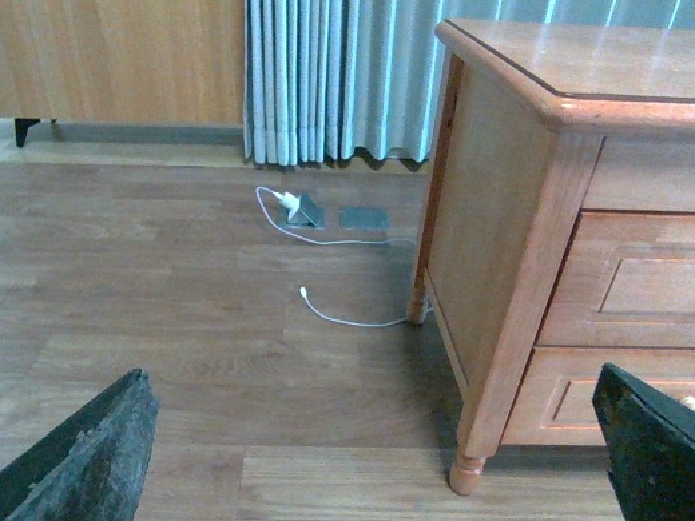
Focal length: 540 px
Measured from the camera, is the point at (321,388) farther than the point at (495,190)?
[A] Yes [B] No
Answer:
A
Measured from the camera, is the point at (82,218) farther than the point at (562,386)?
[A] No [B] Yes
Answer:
B
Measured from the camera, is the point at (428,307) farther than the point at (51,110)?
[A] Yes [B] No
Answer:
B
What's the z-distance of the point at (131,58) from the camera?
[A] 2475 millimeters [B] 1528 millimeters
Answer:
B
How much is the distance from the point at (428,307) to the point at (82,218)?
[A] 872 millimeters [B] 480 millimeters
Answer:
A
